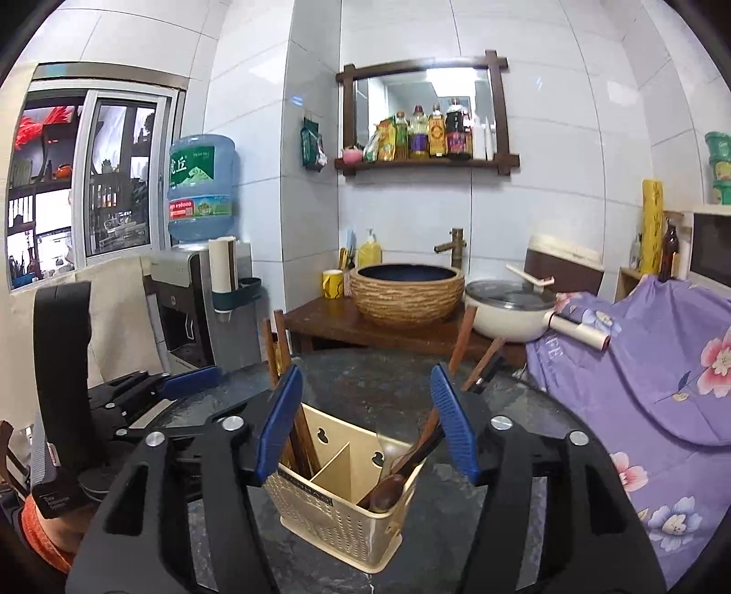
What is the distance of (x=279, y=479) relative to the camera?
18.4 centimetres

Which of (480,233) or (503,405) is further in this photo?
(480,233)

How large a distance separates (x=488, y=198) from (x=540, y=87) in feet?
1.93

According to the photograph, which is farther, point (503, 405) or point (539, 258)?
point (539, 258)

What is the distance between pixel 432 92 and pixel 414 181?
1.402 ft

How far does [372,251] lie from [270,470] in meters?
1.13

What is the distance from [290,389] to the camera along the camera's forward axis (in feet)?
0.34

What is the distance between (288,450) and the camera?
236 mm

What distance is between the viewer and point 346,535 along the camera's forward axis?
16.4 cm

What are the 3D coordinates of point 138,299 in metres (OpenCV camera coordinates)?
(-0.894, 0.020, 0.841)

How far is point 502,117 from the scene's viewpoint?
84.8cm

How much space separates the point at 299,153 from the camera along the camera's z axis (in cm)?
94.3

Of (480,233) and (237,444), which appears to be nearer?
(237,444)

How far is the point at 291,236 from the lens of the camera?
3.206 feet

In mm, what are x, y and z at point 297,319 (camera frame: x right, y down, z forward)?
(-232, 82, 934)

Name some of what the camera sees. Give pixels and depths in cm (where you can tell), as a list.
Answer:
- white lidded pan (511, 310): 64.4 cm
- woven-look basin (408, 293): 77.1 cm
- dark wooden spoon (387, 495)

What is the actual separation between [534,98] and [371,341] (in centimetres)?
115.8

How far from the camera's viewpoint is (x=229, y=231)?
3.111 feet
